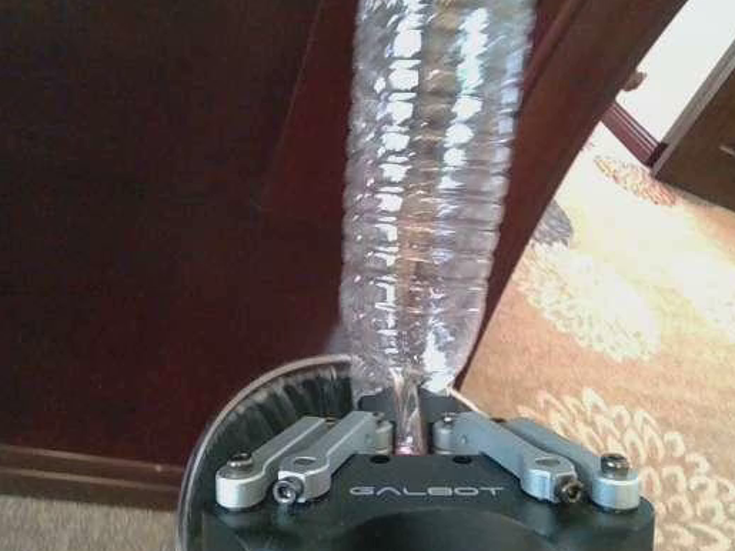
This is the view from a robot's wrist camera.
Is point column 57, row 234 nearer to the camera than point column 510, row 388, or the other way round?
point column 57, row 234
How much farther off is point column 136, row 244 than point column 513, row 201? (in metres) A rough figure will do. Number only.
0.27
What's the distance to point column 635, row 356 from the camera position? (in metres) A rough figure will do. Number only.
0.99
Not the pixel distance, the real one: how far is point column 57, row 234 from point column 136, row 244? (in metres) A rough figure will do. Number only.
0.08
Does point column 129, row 137 lie beyond 0.5 m of the camera?
Yep.
If I'm looking through this camera, how far away is point column 180, row 293? (in metres) A rough figure will do. Number only.
0.64
